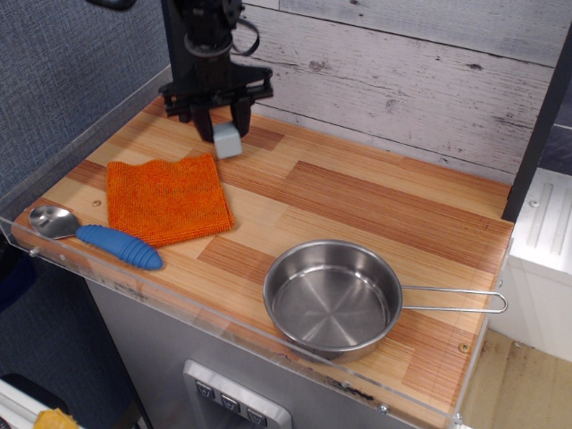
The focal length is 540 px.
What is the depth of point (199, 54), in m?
0.44
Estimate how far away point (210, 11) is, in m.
0.42
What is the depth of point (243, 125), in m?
0.53
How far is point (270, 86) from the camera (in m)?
0.51
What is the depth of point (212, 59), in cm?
45.6
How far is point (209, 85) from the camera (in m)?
0.48
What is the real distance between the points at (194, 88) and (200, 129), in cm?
4.4
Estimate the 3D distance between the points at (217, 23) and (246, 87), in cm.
8.2
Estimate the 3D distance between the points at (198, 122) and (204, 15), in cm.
11.1
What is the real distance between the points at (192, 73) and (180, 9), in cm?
7.4
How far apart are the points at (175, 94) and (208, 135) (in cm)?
5.7
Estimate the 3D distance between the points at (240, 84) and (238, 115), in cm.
3.4
